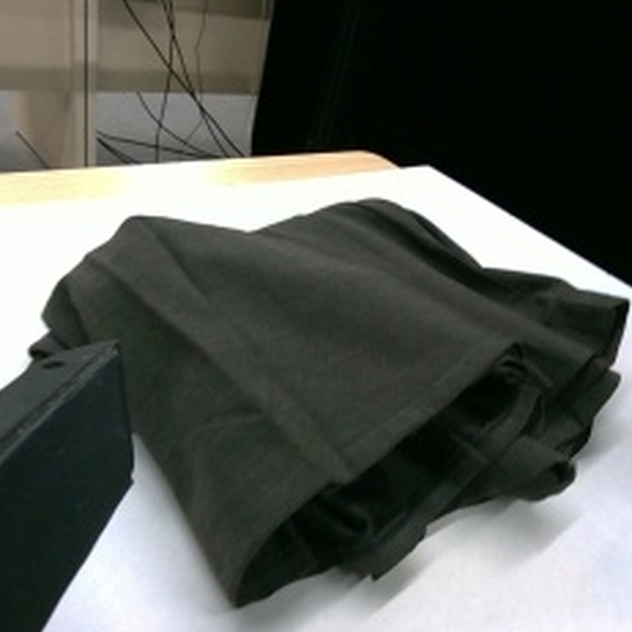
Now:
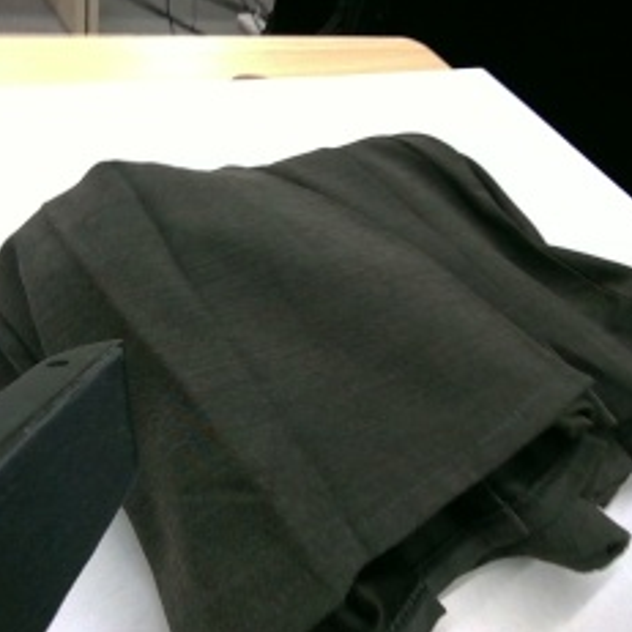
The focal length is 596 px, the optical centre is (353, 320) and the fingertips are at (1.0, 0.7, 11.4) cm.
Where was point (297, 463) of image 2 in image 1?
[291, 408]
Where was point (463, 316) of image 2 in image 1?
[412, 302]
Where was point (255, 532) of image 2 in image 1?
[262, 441]
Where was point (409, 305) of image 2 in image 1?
[368, 296]
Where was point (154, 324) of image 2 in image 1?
[176, 312]
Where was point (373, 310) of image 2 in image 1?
[340, 302]
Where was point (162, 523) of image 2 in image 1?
[190, 458]
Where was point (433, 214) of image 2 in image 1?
[387, 251]
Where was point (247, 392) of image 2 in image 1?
[249, 357]
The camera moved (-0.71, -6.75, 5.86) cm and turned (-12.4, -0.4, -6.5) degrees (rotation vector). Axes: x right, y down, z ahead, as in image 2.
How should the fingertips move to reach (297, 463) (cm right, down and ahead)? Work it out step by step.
Match in image 1: (291, 408)
Lens distortion: small
Corrected for the turn = (291, 408) rotated by (12.4, 0.4, 6.5) degrees = (293, 271)
Disparity in y = 271 − 463 = -192 px
Pixels from centre = 271 − 320 = -49 px
Depth = (focal length × move down − pixels from centre × move ahead) / disparity = (596 × (-6.75) − (-49) × 5.86) / (-192) = (-4023 − (-287.14)) / (-192) = -3735.86 / (-192) = 19.5 cm
Right of the camera = (x − centre x) × depth / focal length = (297 − 353) × 19.5 / 596 = -1.8 cm
Down from the camera = (y − centre y) × depth / focal length = (463 − 320) × 19.5 / 596 = 4.7 cm
From the fingertips = (right, down, depth) − fingertips = (-1.8, 4.7, 19.5) − (1.0, 0.7, 11.4) = (-2.8, 4.0, 8.1) cm
Between the fingers? no
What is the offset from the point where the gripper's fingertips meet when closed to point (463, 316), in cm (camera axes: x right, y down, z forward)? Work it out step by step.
Match in image 1: (412, 302)
Lens distortion: small
Corrected for the turn = (412, 302) rotated by (12.4, 0.4, 6.5) degrees = (427, 178)
Disparity in y = 178 − 316 = -138 px
Pixels from centre = 178 − 320 = -142 px
Depth = (focal length × move down − pixels from centre × move ahead) / disparity = (596 × (-6.75) − (-142) × 5.86) / (-138) = (-4023 − (-832.12)) / (-138) = -3190.88 / (-138) = 23.1 cm
Right of the camera = (x − centre x) × depth / focal length = (463 − 353) × 23.1 / 596 = 4.3 cm
Down from the camera = (y − centre y) × depth / focal length = (316 − 320) × 23.1 / 596 = -0.2 cm
From the fingertips = (right, down, depth) − fingertips = (4.3, -0.2, 23.1) − (1.0, 0.7, 11.4) = (3.3, -0.9, 11.7) cm
Between the fingers? no
